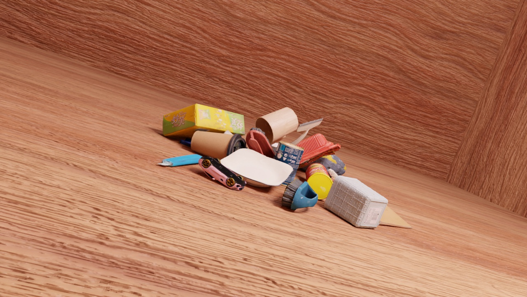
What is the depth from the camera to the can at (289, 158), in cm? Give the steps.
Edges: (295, 144), (282, 185)
Real size parallel to the image plane: about 11.7 cm
Apparent size = sqrt((295 - 282)^2 + (185 - 144)^2) = 43 px
Focal length: about 380 px
Depth = focal length * real size / apparent size = 380 * 11.7 / 43 = 103.4 cm
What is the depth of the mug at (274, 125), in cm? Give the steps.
Edges: (264, 134), (295, 113)
Real size parallel to the image plane: about 11.2 cm
Apparent size = sqrt((295 - 264)^2 + (134 - 113)^2) = 37 px
Depth = focal length * real size / apparent size = 380 * 11.2 / 37 = 115.0 cm
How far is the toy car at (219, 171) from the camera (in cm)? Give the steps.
Edges: (201, 157), (242, 189)
Real size parallel to the image plane: about 11.8 cm
Apparent size = sqrt((242 - 201)^2 + (189 - 157)^2) = 52 px
Depth = focal length * real size / apparent size = 380 * 11.8 / 52 = 86.2 cm
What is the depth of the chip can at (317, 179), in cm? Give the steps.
Edges: (308, 166), (327, 195)
Real size parallel to the image plane: about 10.1 cm
Apparent size = sqrt((327 - 308)^2 + (195 - 166)^2) = 35 px
Depth = focal length * real size / apparent size = 380 * 10.1 / 35 = 109.7 cm
